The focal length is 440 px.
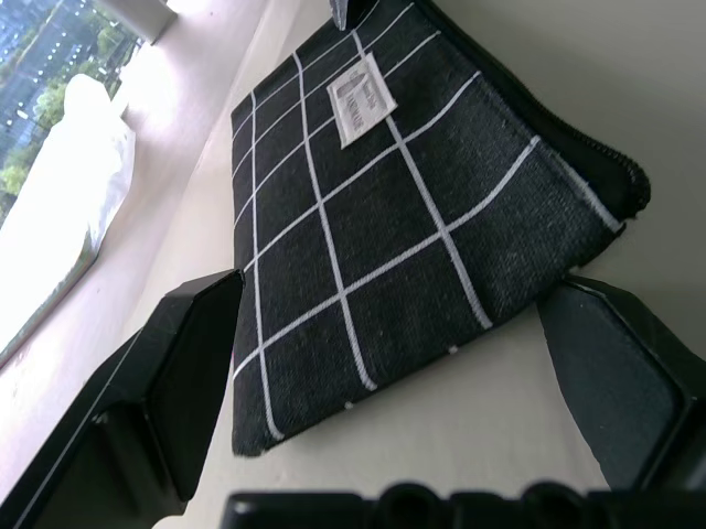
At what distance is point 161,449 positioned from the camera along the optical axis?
2.46 inches

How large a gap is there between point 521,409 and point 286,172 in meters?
0.12

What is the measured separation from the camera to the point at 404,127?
13.3 cm

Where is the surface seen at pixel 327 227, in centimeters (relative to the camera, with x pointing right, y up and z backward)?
(-0.8, 1.2, -13.6)

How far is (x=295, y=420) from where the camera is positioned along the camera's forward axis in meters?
0.11

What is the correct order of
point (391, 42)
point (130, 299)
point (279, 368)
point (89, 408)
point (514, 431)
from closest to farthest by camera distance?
1. point (89, 408)
2. point (514, 431)
3. point (279, 368)
4. point (391, 42)
5. point (130, 299)

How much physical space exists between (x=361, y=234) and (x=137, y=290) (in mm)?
157

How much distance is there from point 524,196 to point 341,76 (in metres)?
0.11

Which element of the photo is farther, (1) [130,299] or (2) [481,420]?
(1) [130,299]

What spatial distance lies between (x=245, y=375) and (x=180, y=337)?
2.76 inches

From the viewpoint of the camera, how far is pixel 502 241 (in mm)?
96

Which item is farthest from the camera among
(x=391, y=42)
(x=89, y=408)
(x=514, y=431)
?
(x=391, y=42)

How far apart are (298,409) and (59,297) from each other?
275 millimetres

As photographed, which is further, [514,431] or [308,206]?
[308,206]

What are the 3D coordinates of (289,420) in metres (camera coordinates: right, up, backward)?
(-0.016, -0.040, -0.114)

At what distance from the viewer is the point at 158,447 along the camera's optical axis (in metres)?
0.06

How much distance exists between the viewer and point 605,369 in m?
0.07

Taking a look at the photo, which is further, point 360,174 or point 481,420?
point 360,174

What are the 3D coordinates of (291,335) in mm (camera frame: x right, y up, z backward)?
(-17, -20, -126)

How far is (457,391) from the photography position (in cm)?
10.1

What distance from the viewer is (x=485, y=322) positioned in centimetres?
9.3

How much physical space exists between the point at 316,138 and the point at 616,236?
114mm

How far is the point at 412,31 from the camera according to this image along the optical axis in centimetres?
15.7
